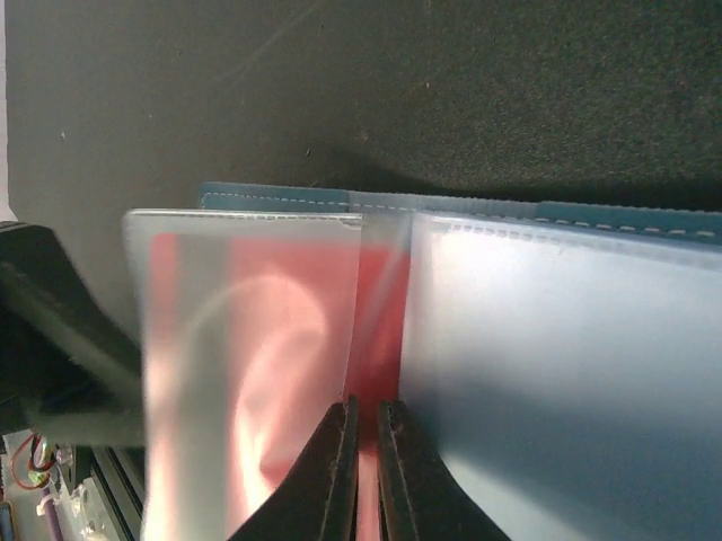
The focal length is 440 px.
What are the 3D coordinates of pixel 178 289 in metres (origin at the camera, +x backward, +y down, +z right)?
(-0.099, 0.004, -0.040)

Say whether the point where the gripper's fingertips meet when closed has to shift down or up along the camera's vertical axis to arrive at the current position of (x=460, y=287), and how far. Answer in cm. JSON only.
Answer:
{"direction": "up", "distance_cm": 3.0}

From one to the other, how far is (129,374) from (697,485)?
0.112m

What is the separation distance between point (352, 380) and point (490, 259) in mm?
39

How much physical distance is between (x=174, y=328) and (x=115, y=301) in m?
0.168

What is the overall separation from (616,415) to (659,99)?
1.84 inches

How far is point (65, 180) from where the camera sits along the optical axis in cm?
30.5

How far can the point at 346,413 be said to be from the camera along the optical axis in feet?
0.285

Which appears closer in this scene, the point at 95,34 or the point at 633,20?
the point at 633,20

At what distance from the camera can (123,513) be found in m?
0.245

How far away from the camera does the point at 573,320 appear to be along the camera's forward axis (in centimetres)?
7.1

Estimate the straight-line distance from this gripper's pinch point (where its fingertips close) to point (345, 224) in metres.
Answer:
0.044

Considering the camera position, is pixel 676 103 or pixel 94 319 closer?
pixel 676 103

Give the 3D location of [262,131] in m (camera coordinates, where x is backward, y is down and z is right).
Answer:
(-0.131, -0.042, -0.028)

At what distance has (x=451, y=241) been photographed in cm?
8.5

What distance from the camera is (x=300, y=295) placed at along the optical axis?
0.098m

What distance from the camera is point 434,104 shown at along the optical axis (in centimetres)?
8.8

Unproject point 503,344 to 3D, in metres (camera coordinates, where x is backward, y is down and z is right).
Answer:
(-0.079, 0.013, 0.026)

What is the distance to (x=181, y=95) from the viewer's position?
169mm

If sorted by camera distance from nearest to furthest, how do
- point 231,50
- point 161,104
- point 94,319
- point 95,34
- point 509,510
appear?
point 509,510 → point 94,319 → point 231,50 → point 161,104 → point 95,34

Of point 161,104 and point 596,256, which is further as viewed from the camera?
point 161,104

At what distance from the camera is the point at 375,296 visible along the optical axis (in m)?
0.094

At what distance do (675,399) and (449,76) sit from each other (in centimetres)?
6.7

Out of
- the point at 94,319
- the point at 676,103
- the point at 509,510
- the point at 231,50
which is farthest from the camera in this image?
the point at 231,50

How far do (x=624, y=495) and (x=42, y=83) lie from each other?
17.14 inches

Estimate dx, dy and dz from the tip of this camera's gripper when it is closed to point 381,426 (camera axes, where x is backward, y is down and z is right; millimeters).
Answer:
(13, -4, 2)

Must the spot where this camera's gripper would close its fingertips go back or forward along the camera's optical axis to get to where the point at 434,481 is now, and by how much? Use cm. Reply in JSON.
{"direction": "back", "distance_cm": 3.5}
